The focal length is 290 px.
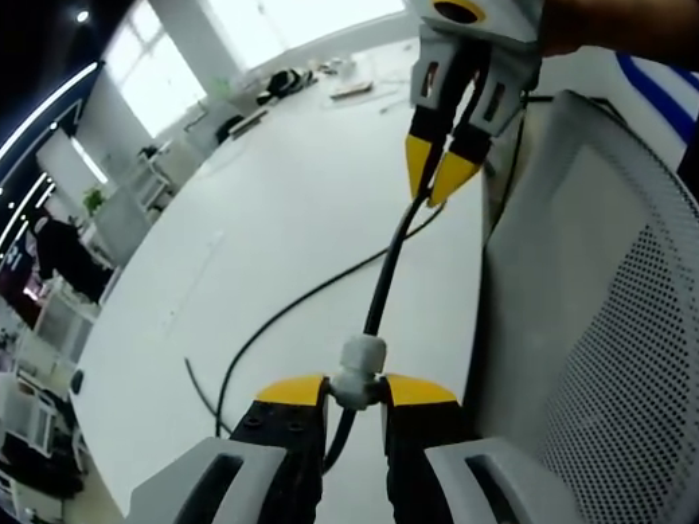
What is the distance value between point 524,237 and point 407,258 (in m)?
0.172

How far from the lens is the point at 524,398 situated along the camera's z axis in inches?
8.69

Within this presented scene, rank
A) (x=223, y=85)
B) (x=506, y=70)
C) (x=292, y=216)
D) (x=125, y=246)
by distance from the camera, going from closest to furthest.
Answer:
1. (x=506, y=70)
2. (x=292, y=216)
3. (x=125, y=246)
4. (x=223, y=85)

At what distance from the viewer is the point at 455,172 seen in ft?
0.559

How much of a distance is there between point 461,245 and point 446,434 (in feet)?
1.106

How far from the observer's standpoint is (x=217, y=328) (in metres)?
0.461

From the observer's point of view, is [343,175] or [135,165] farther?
[135,165]

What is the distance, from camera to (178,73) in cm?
228.8

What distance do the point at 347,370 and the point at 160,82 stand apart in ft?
13.002

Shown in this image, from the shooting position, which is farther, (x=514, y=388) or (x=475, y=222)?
(x=475, y=222)

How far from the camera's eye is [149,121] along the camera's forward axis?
2.899m

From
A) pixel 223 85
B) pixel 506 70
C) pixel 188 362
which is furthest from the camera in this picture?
pixel 223 85

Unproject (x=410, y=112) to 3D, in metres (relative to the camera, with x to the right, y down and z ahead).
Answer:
(0.162, -0.395, 0.663)

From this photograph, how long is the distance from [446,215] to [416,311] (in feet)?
0.531

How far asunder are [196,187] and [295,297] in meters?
0.847

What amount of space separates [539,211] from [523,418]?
0.671 ft

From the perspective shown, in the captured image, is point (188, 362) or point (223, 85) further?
point (223, 85)

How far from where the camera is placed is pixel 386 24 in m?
1.602

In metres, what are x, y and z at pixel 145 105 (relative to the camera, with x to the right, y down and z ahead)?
(-2.809, -2.092, 2.691)

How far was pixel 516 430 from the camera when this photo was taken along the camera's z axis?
20.7 cm

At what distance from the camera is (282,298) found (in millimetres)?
441

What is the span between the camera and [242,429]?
65 millimetres

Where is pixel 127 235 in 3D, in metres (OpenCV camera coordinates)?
(-1.207, -0.124, 1.188)
